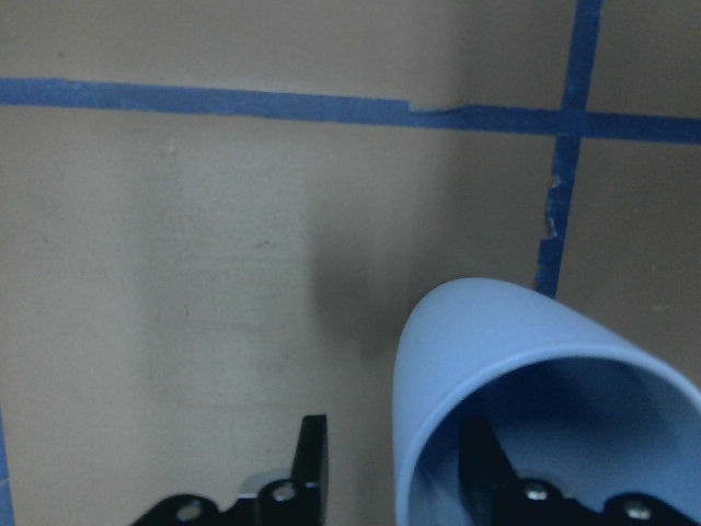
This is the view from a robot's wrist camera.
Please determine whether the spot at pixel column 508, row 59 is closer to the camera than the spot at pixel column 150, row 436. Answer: Yes
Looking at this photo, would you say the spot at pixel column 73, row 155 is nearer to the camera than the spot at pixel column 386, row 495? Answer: Yes
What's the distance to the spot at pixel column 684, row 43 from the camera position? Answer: About 192 mm
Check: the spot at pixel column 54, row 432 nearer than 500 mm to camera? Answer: Yes
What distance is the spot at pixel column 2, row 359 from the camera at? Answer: About 220 mm
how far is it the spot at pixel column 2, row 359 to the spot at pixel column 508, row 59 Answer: About 244 mm
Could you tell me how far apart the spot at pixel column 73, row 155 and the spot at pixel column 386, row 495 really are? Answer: About 200 mm
